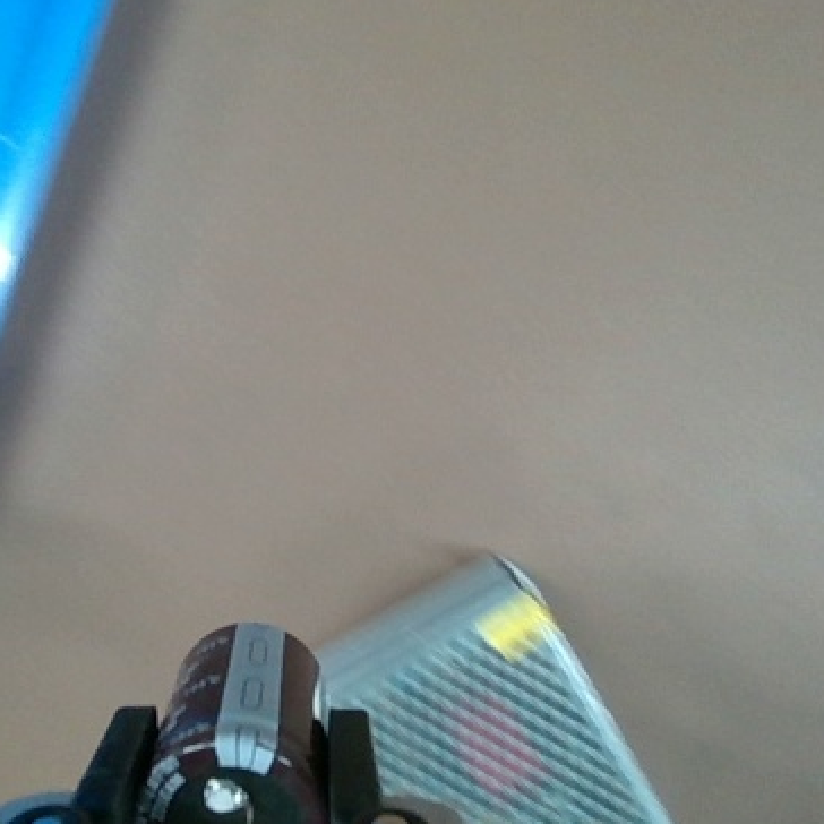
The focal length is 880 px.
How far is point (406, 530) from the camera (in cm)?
33.5
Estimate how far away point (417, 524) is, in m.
0.34
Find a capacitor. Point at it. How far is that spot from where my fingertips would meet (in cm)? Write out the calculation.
Where the fingertips would meet: pixel (239, 792), depth ≈ 16.4 cm
Capacitor: pixel (234, 800), depth ≈ 13.2 cm
Ahead = object depth − fingertip depth = 13.2 − 16.4 = -3.2 cm
Right of the fingertips ≈ 0.1 cm
Down from the fingertips ≈ -1.1 cm
Total distance = √(ahead² + right² + down²) = √((-3.2)² + 0.1² + (-1.1)²) = 3.4 cm
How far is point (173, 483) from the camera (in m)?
0.34
